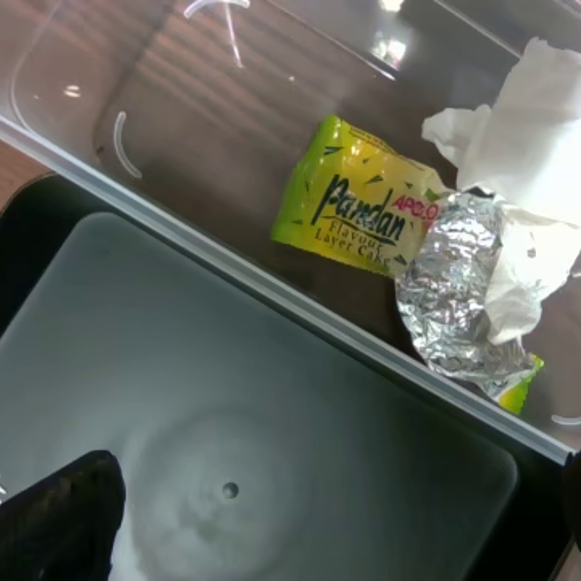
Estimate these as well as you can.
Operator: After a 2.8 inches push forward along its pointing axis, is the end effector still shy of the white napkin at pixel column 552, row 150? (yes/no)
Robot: Yes
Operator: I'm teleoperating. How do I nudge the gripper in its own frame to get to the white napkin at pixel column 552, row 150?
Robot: It's 3.1 inches to the right, 1.3 inches up and 5.2 inches forward.
